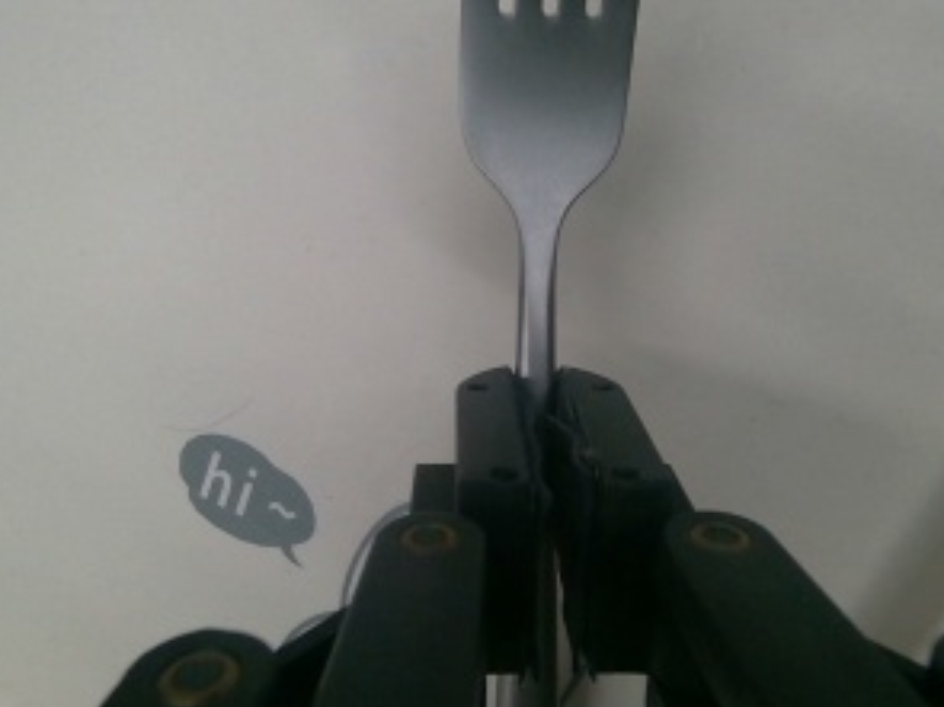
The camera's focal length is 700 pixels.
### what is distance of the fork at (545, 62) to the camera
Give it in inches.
3.5

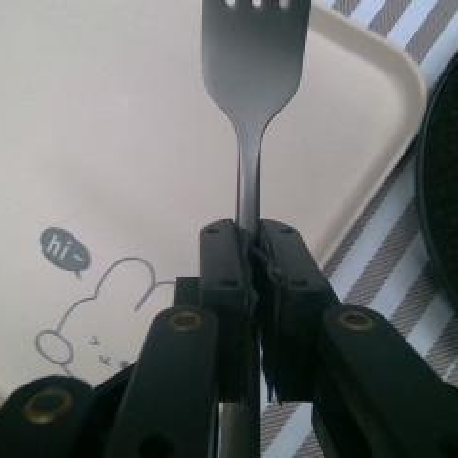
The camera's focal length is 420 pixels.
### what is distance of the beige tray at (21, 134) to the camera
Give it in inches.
9.3

